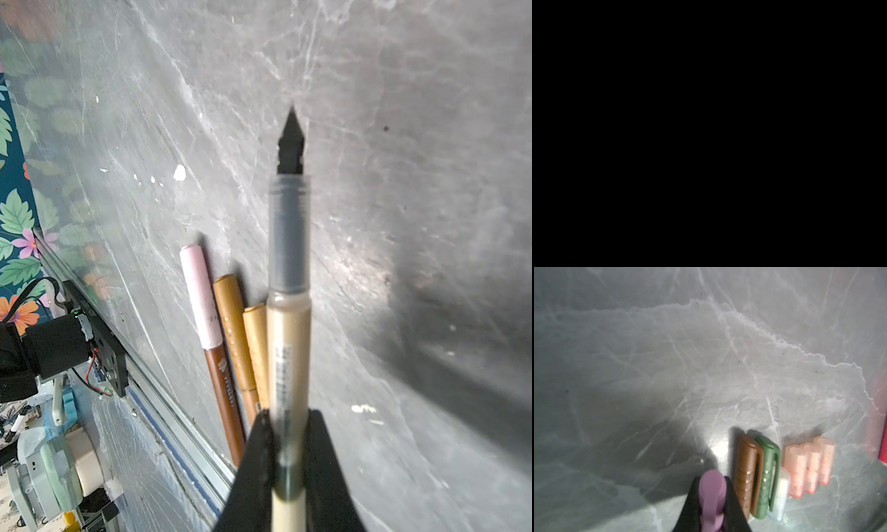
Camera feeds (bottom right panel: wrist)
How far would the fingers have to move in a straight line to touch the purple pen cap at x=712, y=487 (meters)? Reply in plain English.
Straight-line range from the fingertips to the purple pen cap at x=712, y=487: 0.022 meters.
